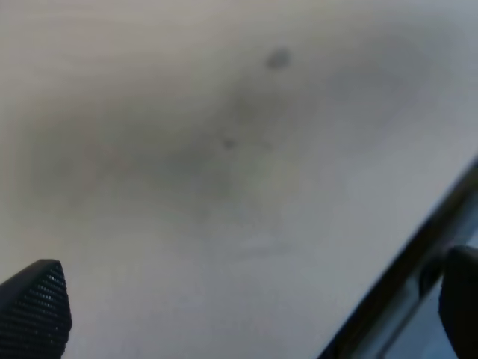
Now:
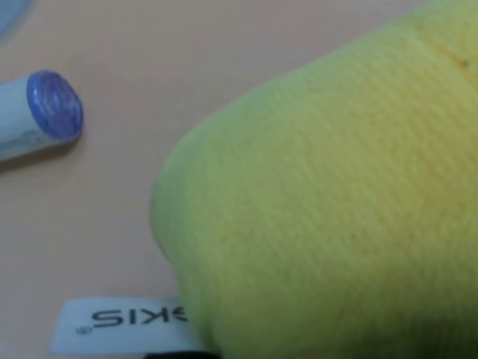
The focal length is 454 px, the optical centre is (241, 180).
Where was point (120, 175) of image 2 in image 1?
[8, 54]
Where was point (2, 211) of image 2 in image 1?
out of view
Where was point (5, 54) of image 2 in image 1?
out of view
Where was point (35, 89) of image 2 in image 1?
out of view
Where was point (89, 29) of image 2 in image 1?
out of view
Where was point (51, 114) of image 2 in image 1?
out of view
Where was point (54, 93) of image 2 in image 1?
out of view
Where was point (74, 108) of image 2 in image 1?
out of view
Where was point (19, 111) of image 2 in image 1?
out of view
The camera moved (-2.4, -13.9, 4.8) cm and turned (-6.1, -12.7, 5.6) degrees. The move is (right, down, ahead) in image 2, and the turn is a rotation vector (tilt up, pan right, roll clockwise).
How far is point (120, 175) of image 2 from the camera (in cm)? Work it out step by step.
In image 1: (8, 54)
Lens distortion: small
Corrected for the turn = (8, 54) rotated by (6.1, 12.7, -5.6) degrees = (106, 31)
Disparity in y = 31 - 175 = -144 px
Pixels from centre = 31 - 180 = -149 px
Depth = (focal length · move down - pixels from centre · move ahead) / disparity = (454 · (-13.9) - (-149) · 4.8) / (-144) = (-6310.6 - (-715.2)) / (-144) = -5595.4 / (-144) = 38.9 cm
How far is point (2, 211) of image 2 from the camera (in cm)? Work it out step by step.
In image 1: out of view, so can't triangulate
Estimated depth ≈ 42.2 cm
